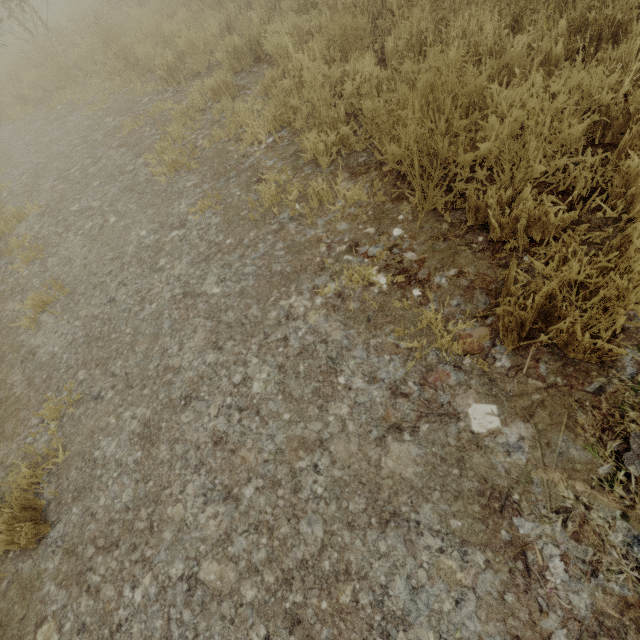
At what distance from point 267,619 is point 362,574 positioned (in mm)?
473

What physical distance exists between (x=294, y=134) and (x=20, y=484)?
4015mm

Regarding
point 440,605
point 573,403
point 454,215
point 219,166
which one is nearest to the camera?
point 440,605

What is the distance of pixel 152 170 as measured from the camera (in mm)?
4141

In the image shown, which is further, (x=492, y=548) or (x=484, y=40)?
(x=484, y=40)

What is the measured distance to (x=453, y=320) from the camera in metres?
1.85

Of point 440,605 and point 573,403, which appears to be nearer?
point 440,605

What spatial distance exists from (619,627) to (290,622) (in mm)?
1240

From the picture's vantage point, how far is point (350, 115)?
3555 mm

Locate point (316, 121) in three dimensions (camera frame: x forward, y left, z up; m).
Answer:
(3.10, 0.03, 1.92)

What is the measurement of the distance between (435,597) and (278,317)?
1723 mm

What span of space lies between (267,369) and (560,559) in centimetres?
167

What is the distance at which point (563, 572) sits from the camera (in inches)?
48.8

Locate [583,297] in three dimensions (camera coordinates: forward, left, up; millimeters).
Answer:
(1738, -1431, 122)

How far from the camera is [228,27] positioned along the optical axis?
6.48 metres

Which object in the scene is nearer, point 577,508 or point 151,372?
point 577,508

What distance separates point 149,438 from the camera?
6.91 ft

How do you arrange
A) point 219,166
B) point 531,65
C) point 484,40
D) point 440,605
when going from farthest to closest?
1. point 219,166
2. point 484,40
3. point 531,65
4. point 440,605

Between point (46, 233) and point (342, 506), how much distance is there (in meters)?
5.03

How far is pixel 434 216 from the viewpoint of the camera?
7.89 feet

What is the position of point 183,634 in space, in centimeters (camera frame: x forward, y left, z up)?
(149, 64, -146)

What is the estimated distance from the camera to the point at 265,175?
321 cm

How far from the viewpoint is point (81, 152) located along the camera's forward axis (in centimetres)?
557
